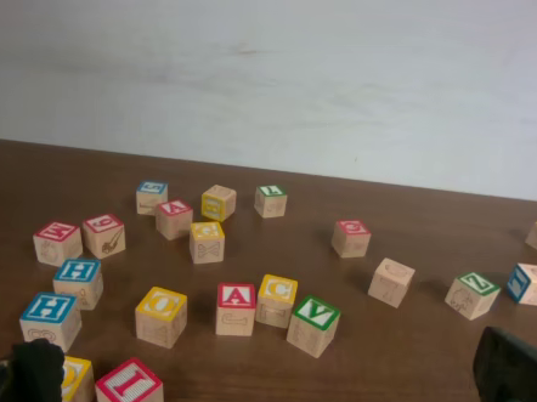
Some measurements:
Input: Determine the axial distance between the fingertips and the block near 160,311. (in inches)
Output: roughly 6.5 in
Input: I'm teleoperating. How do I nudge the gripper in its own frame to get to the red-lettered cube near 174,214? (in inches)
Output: 3.4 in left / 4.2 in down / 12.1 in forward
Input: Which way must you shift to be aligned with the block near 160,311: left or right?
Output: left
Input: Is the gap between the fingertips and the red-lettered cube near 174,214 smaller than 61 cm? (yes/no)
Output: yes
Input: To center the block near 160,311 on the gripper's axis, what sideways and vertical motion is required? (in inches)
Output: 2.8 in left / 4.7 in down
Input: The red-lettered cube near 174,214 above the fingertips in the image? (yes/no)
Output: yes
